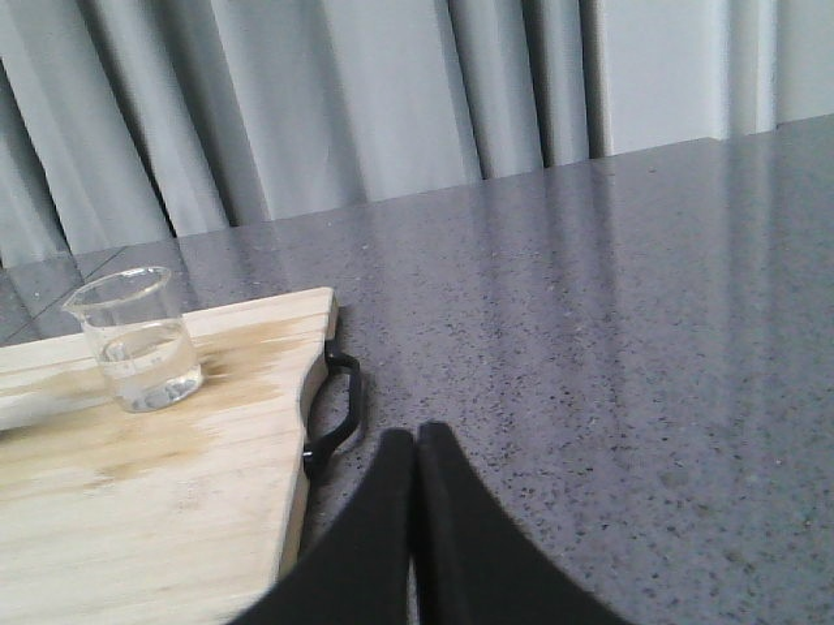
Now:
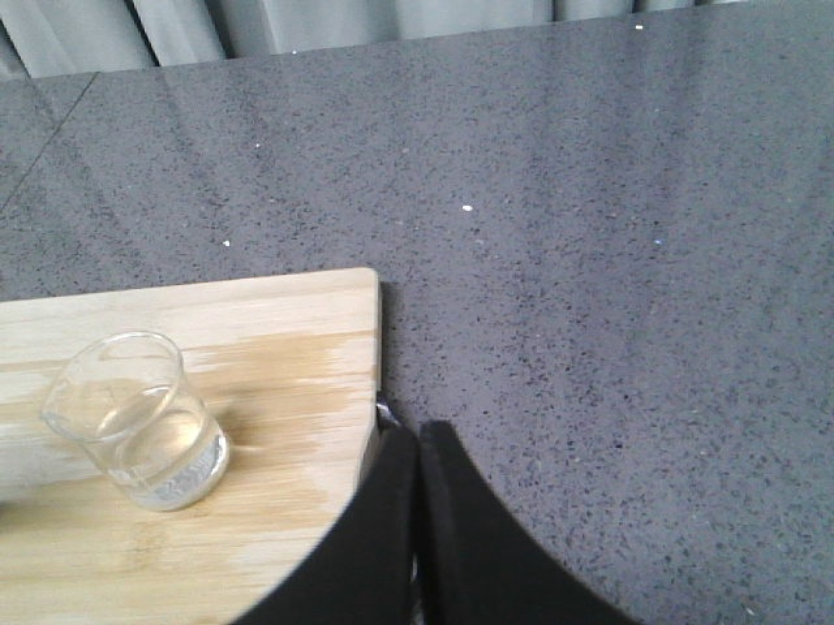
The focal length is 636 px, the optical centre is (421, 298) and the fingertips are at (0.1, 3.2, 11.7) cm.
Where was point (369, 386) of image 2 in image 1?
[319, 335]
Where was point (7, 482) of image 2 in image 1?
[21, 418]
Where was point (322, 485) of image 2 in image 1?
[275, 381]
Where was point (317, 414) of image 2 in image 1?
[276, 353]
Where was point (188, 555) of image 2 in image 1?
[160, 428]
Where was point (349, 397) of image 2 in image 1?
[303, 342]
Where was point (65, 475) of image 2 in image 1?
[67, 409]
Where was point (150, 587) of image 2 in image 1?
[125, 447]
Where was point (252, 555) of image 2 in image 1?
[212, 420]
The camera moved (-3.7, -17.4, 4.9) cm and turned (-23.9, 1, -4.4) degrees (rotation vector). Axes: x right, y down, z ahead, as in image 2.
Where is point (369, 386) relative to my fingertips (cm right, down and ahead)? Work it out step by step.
Match in image 1: (319, 335)
Lens distortion: small
With the camera's turn undone = (319, 335) rotated by (23.9, -1, 4.4) degrees = (308, 50)
Shift in y = 50 − 386 = -336 px
Pixels from centre = 50 − 298 = -248 px
Depth = (focal length × move down − pixels from centre × move ahead) ÷ shift = (636 × (-17.4) − (-248) × 4.9) ÷ (-336) = (-11066.4 − (-1215.2)) ÷ (-336) = -9851.2 ÷ (-336) = 29.3 cm
Right of the camera = (x − centre x) × depth ÷ focal length = (369 − 421) × 29.3 ÷ 636 = -2.4 cm
Down from the camera = (y − centre y) × depth ÷ focal length = (386 − 298) × 29.3 ÷ 636 = 4.1 cm
From the fingertips = (right, down, depth) − fingertips = (-2.4, 4.1, 29.3) − (0.1, 3.2, 11.7) = (-2.5, 0.9, 17.6) cm
Between the fingers? no
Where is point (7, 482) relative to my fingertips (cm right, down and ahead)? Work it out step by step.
Match in image 1: (21, 418)
Lens distortion: small
With the camera's turn undone = (21, 418) rotated by (23.9, -1, 4.4) degrees = (-1, 116)
Shift in y = 116 − 482 = -366 px
Pixels from centre = 116 − 298 = -182 px
Depth = (focal length × move down − pixels from centre × move ahead) ÷ shift = (636 × (-17.4) − (-182) × 4.9) ÷ (-366) = (-11066.4 − (-891.8)) ÷ (-366) = -10174.6 ÷ (-366) = 27.8 cm
Right of the camera ≈ -17.9 cm
Down from the camera ≈ 8.0 cm
From the fingertips = (right, down, depth) − fingertips = (-17.9, 8.0, 27.8) − (0.1, 3.2, 11.7) = (-18.0, 4.8, 16.1) cm
Between the fingers? no
